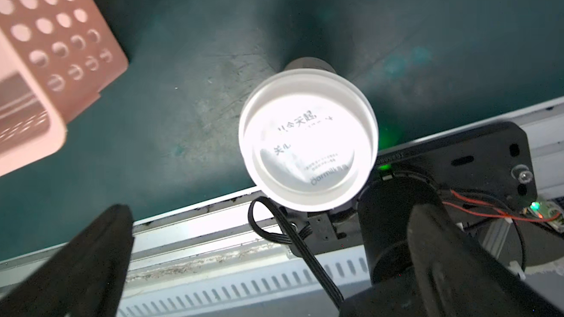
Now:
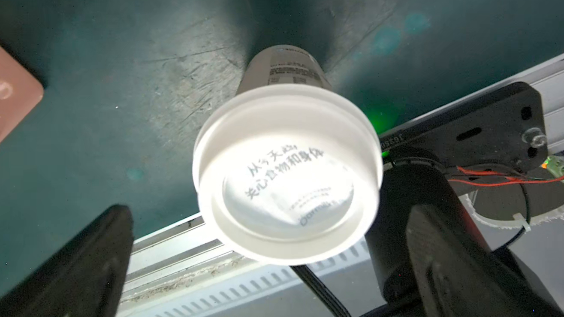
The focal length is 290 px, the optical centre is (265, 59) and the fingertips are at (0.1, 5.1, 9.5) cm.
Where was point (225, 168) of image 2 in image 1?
[264, 120]
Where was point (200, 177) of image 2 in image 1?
[245, 127]
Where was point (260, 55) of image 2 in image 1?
[293, 62]
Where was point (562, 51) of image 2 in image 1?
[548, 98]
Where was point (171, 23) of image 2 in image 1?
[231, 28]
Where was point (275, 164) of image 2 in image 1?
[299, 128]
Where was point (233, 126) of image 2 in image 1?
[275, 89]
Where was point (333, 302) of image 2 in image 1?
[329, 284]
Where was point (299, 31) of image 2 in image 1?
[326, 49]
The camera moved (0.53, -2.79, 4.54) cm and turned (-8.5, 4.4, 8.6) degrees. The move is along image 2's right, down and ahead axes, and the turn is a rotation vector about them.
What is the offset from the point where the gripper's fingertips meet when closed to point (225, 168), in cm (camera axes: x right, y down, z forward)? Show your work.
Same point in image 1: (264, 120)
Lens distortion: small
Without the rotation = (264, 120) rotated by (8.5, -4.4, -8.6) degrees = (248, 77)
Disparity in y = 77 − 168 = -91 px
Pixels from centre = 77 − 59 = 18 px
Depth = (focal length × move down − pixels from centre × move ahead) ÷ disparity = (290 × (-2.79) − 18 × 4.54) ÷ (-91) = (-809.1 − 81.72) ÷ (-91) = -890.82 ÷ (-91) = 9.8 cm
Right of the camera ≈ -1.3 cm
Down from the camera ≈ 3.4 cm
From the fingertips = (right, down, depth) − fingertips = (-1.3, 3.4, 9.8) − (0.1, 5.1, 9.5) = (-1.4, -1.7, 0.3) cm
If I closed now, would that point be between the fingertips? maybe
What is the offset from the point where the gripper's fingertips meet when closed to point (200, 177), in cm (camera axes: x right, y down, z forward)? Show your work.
Same point in image 1: (245, 127)
Lens distortion: small
Without the rotation = (245, 127) rotated by (8.5, -4.4, -8.6) degrees = (230, 87)
Disparity in y = 87 − 177 = -90 px
Pixels from centre = 87 − 59 = 28 px
Depth = (focal length × move down − pixels from centre × move ahead) ÷ disparity = (290 × (-2.79) − 28 × 4.54) ÷ (-90) = (-809.1 − 127.12) ÷ (-90) = -936.22 ÷ (-90) = 10.4 cm
Right of the camera ≈ -2.3 cm
Down from the camera ≈ 4.0 cm
From the fingertips = (right, down, depth) − fingertips = (-2.3, 4.0, 10.4) − (0.1, 5.1, 9.5) = (-2.4, -1.1, 0.9) cm
If I closed now, would that point be between the fingertips? maybe
